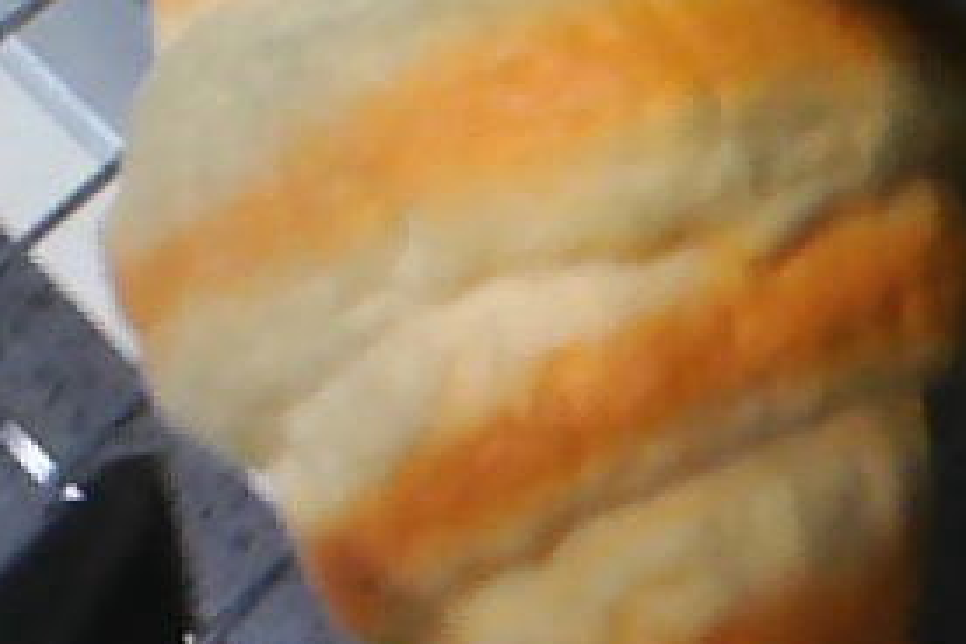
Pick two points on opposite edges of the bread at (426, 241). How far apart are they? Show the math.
Real size ≈ 7.8 cm
Endpoints: (121, 192), (957, 327)
Size in pixels = √((957 − 121)² + (327 − 192)²) = 847 px
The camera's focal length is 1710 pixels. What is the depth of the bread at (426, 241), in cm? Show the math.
Distance from the camera = focal length × real size / size in pixels = 1710 × 7.8 / 847 = 15.7 cm
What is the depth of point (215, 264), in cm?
15.1
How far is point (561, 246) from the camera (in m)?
0.14
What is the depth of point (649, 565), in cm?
14.0
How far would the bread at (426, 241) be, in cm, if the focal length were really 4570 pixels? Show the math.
Distance from the camera = focal length × real size / size in pixels = 4570 × 7.8 / 847 = 42.1 cm
